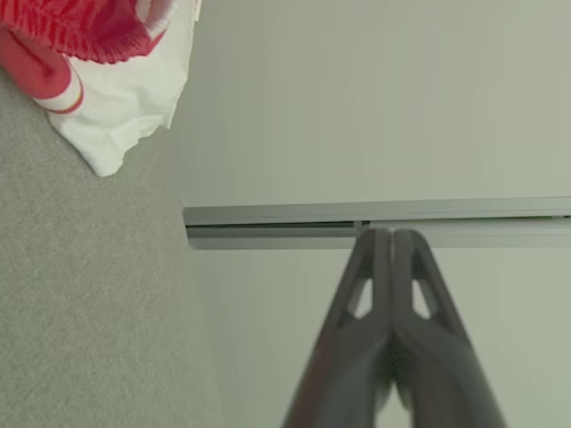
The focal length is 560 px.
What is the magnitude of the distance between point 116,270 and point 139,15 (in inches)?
6.02

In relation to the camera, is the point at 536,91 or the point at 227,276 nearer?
the point at 536,91

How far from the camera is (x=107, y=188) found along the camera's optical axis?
1.083 ft

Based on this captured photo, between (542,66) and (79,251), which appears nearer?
(79,251)

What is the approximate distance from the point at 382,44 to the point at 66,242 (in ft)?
1.549

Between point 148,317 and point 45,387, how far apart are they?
0.108 metres

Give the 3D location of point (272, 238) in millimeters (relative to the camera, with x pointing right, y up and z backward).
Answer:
(-15, -34, -798)

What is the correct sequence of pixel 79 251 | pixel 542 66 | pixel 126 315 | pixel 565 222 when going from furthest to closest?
pixel 565 222, pixel 542 66, pixel 126 315, pixel 79 251

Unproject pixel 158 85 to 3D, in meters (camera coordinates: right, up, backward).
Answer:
(-0.074, 0.077, -0.354)

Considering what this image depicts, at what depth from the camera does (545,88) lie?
2.075 ft

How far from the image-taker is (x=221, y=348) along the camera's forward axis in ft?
2.927

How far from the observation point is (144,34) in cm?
23.2

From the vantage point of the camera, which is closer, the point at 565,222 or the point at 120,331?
the point at 120,331

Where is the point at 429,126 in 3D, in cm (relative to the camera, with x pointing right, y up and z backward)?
(18.1, 11.1, -68.2)

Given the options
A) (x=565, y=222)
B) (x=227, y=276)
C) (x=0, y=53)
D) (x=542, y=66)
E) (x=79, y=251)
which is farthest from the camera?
(x=227, y=276)

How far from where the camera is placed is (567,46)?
60.7cm

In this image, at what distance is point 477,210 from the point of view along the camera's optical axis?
0.724 m

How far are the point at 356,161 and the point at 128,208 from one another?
1.350 ft

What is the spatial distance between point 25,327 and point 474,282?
0.637 meters

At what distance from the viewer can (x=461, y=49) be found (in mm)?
635

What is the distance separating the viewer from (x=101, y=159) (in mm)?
315

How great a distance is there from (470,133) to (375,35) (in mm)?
169

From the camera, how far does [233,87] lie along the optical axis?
70.8 centimetres
